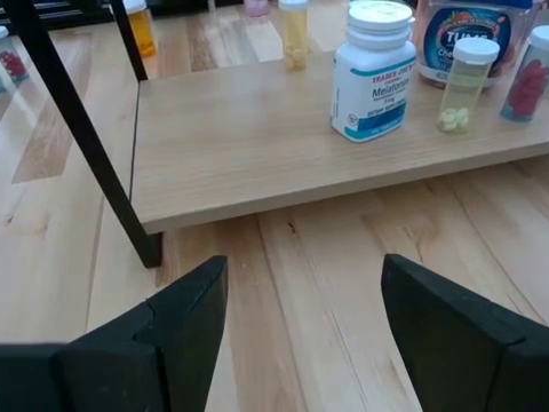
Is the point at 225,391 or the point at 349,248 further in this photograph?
the point at 349,248

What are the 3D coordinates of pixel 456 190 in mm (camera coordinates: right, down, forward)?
(147, -12, 300)

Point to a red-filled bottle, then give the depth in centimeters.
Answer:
(530, 74), 26.0 centimeters

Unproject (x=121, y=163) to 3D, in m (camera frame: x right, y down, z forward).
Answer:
(-0.142, -0.040, 0.350)

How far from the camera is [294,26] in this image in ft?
1.111

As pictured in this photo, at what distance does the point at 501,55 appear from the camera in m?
0.284

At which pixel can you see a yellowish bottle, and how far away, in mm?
(469, 84), 250 mm

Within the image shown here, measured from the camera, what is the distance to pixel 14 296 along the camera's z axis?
254 millimetres

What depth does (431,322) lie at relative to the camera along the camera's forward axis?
0.078 m

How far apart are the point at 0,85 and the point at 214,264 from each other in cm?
52.3

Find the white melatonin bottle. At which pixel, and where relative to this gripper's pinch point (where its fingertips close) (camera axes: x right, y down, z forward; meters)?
(373, 70), offset (0.051, -0.105, 0.128)

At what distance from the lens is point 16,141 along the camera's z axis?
0.388 m

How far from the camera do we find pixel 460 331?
68 millimetres

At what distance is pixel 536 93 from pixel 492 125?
0.113 feet

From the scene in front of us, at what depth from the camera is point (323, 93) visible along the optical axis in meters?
0.331

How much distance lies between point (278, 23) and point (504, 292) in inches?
19.76

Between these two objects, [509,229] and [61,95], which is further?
[509,229]

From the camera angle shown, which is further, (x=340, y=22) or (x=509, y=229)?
(x=340, y=22)

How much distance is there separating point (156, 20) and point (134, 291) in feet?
1.759

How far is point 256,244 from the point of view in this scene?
0.901 ft
